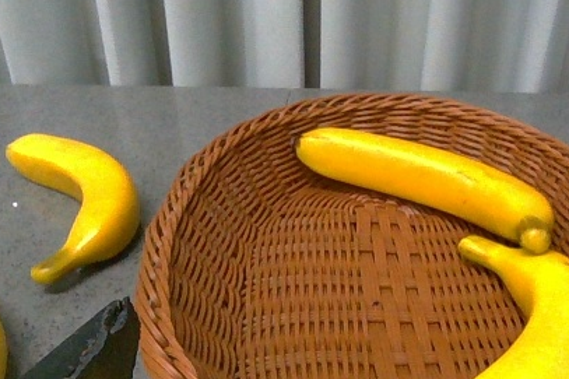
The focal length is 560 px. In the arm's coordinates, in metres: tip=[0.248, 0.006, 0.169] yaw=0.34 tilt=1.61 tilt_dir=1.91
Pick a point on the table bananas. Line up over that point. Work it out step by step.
Table bananas: pixel (84, 199)
Spot straight below the gripper: below the image
Gap right in the image ~ -0.158 m
Gap up in the image ~ 0.248 m
Image right, in the arm's axes = (cos(yaw), sin(yaw)) = (cos(0.34), sin(0.34)) = (0.943, 0.333)
Image up, in the arm's axes = (-sin(yaw), cos(yaw)) = (-0.333, 0.943)
Move = gap right * image right + gap up * image up = -0.158 * (0.943, 0.333) + 0.248 * (-0.333, 0.943) = (-0.232, 0.181) m
Target = tip + move = (0.248, 0.006) + (-0.232, 0.181) = (0.016, 0.187) m
Distance to move = sqrt((-0.232)**2 + 0.181**2) = 0.294 m
Lined up before the move (within 0.02 m)? 0.294 >= 0.02, so no
